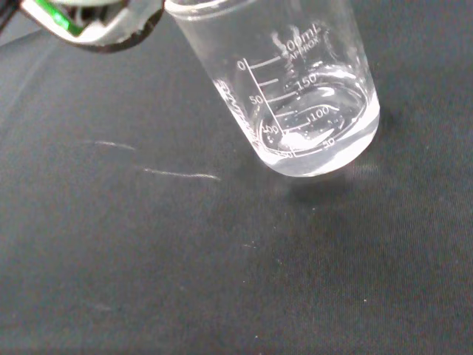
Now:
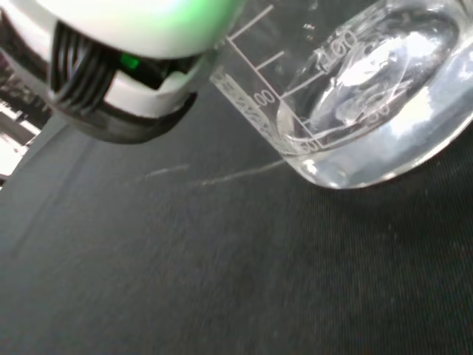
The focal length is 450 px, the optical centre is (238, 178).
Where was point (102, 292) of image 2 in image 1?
[56, 233]
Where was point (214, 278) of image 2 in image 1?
[147, 246]
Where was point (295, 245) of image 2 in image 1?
[202, 239]
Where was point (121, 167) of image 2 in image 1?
[70, 123]
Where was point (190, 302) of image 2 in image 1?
[129, 259]
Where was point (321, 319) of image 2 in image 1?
[209, 287]
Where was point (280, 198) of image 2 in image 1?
[199, 203]
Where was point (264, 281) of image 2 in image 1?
[180, 257]
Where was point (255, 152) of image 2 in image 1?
[187, 160]
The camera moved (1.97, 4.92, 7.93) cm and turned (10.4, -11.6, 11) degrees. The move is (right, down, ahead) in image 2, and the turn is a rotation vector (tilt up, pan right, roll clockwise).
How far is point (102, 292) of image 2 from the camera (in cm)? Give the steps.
In image 1: (56, 233)
Lens distortion: small
Corrected for the turn = (56, 233) rotated by (-10.4, 11.6, -11) degrees = (170, 338)
Disparity in x = 170 - 102 = 68 px
Pixels from centre = 170 - 238 = -68 px
Depth = (focal length * move right - pixels from centre * move ahead) / disparity = (450 * 1.97 - (-68) * 7.93) / 68 = (886.5 - (-539.24)) / 68 = 1425.74 / 68 = 21.0 cm
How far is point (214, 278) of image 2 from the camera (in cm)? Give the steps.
In image 1: (147, 246)
Lens distortion: small
Corrected for the turn = (147, 246) rotated by (-10.4, 11.6, -11) degrees = (260, 339)
Disparity in y = 339 - 278 = 61 px
Pixels from centre = 339 - 178 = 161 px
Depth = (focal length * move down - pixels from centre * move ahead) / disparity = (450 * 4.92 - 161 * 7.93) / 61 = (2214 - 1276.73) / 61 = 937.27 / 61 = 15.4 cm
